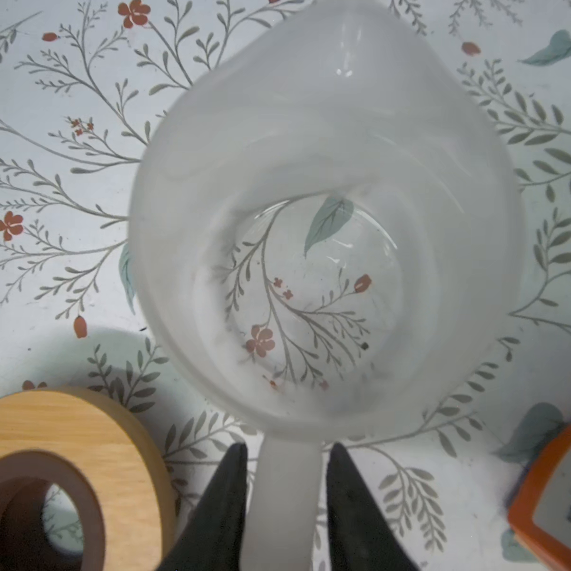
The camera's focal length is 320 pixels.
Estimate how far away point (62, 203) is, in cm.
16.1
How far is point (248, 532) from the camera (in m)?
0.074
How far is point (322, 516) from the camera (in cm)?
12.8
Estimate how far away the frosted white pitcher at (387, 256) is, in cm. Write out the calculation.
Real size ≈ 17.2 cm
Opposite edges: (162, 344), (521, 204)
Apparent size = sqrt((521 - 162)^2 + (344 - 204)^2) = 385 px
Distance from the camera = focal length * real size / apparent size = 320 * 17.2 / 385 = 14.3 cm
